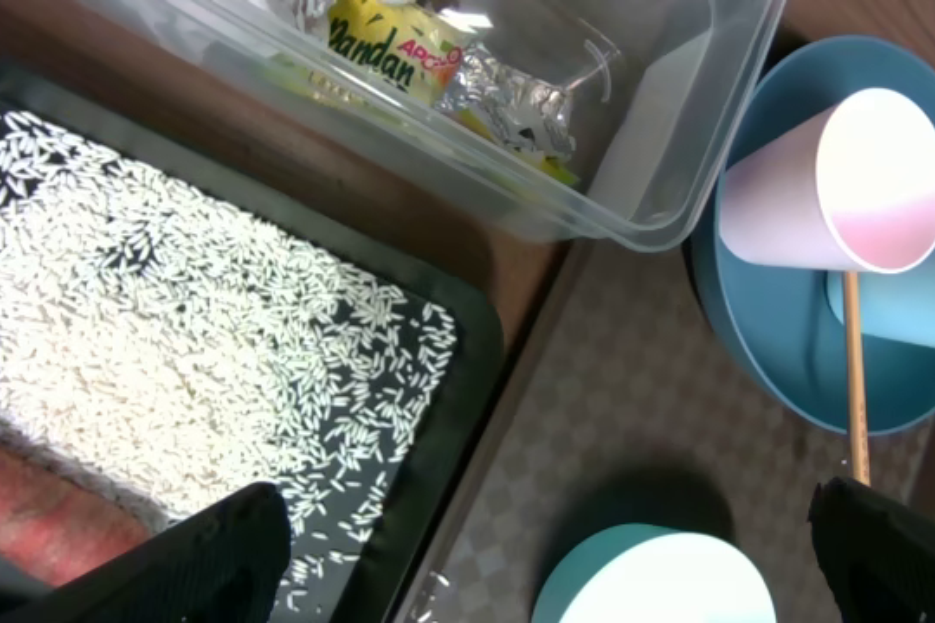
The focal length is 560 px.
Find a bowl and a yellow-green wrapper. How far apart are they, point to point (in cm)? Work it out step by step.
Bowl: pixel (664, 580), depth ≈ 24.4 cm
Yellow-green wrapper: pixel (395, 61), depth ≈ 23.4 cm
Difference across the image ≈ 25.0 cm
Depth difference = 24.4 − 23.4 = 1.0 cm
Straight-line distance = √(difference across the image² + depth difference²) = √(25.0² + 1.0²) = 25.0 cm
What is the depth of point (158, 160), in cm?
21.3
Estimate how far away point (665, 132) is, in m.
0.229
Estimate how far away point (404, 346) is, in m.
0.247
